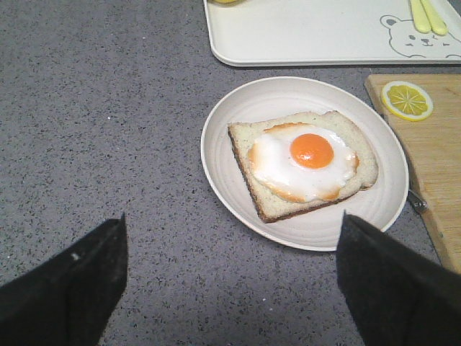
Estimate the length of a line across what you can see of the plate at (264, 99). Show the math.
Physical span ≈ 19.6 cm
Edges: (209, 116), (400, 211)
Span in the image = √((400 − 209)² + (211 − 116)²) = 213 px
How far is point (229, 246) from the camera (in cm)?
30.5
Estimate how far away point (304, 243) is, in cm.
29.8
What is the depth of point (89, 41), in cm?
43.1
